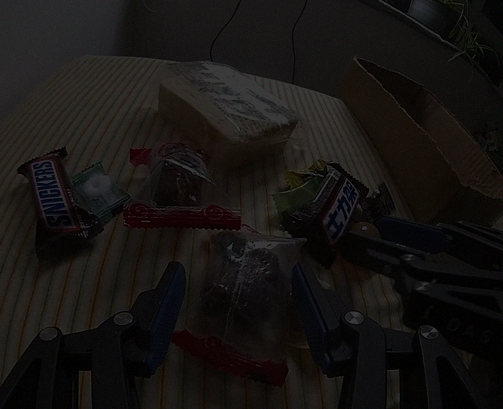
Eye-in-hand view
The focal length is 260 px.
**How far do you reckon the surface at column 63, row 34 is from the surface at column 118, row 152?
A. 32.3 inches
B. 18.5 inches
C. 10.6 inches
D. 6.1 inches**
C. 10.6 inches

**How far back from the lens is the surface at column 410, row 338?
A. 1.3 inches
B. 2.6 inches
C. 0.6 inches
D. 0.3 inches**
B. 2.6 inches

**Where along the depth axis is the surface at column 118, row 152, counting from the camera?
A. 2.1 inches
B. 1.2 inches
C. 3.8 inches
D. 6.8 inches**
D. 6.8 inches

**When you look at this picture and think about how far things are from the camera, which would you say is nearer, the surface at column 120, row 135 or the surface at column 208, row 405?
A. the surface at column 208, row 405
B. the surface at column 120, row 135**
A. the surface at column 208, row 405

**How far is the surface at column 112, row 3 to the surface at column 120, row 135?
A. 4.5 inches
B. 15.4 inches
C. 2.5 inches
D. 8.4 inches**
B. 15.4 inches

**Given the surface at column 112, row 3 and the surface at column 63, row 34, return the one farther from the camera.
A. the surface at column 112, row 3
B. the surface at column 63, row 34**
A. the surface at column 112, row 3

